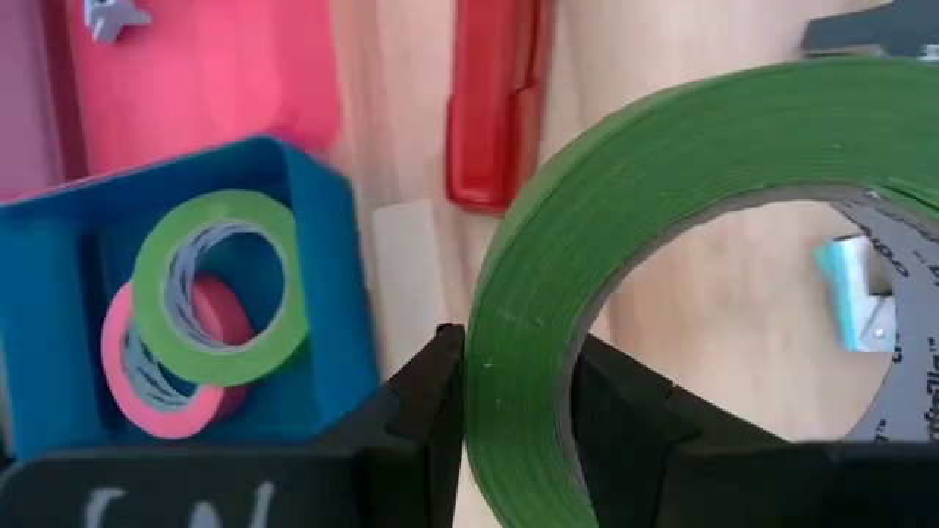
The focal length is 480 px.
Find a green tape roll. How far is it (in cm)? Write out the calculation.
Position in the image: (226, 213)
Endpoints: (206, 194), (228, 385)
Size in pixels = sqrt((228 - 206)^2 + (385 - 194)^2) = 192 px
Actual size ≈ 11.8 cm
Distance = focal length * actual size / size in pixels = 480 * 11.8 / 192 = 29.5 cm
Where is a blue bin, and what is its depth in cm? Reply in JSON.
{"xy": [74, 232], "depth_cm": 35.7}
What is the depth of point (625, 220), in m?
0.079
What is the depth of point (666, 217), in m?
0.078
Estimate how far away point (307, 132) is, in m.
0.312
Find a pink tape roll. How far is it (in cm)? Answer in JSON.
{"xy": [170, 415], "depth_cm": 32.5}
